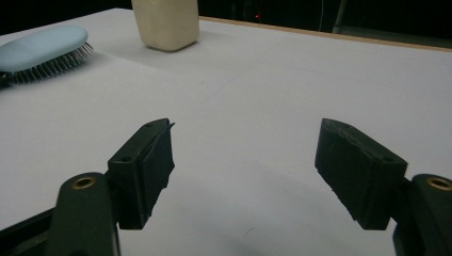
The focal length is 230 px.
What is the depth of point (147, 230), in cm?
14.0
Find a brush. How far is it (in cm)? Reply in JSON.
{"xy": [43, 52], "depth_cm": 29.4}
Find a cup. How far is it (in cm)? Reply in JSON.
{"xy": [165, 21], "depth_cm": 33.0}
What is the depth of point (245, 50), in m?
0.365
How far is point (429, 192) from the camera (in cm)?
6.2
